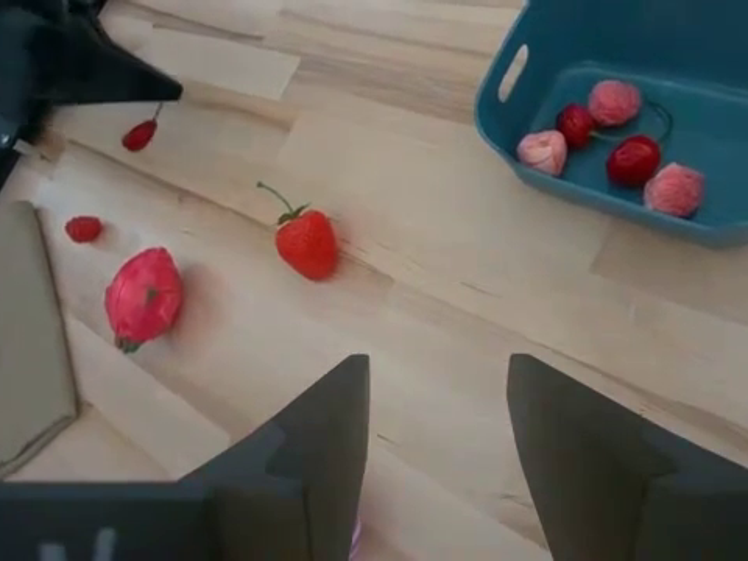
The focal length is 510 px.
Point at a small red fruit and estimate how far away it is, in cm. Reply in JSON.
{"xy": [306, 239], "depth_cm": 31.4}
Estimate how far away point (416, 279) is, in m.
0.310
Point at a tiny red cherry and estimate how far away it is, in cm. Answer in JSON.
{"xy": [577, 123], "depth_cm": 27.3}
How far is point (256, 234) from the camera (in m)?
0.372
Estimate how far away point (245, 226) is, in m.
0.378
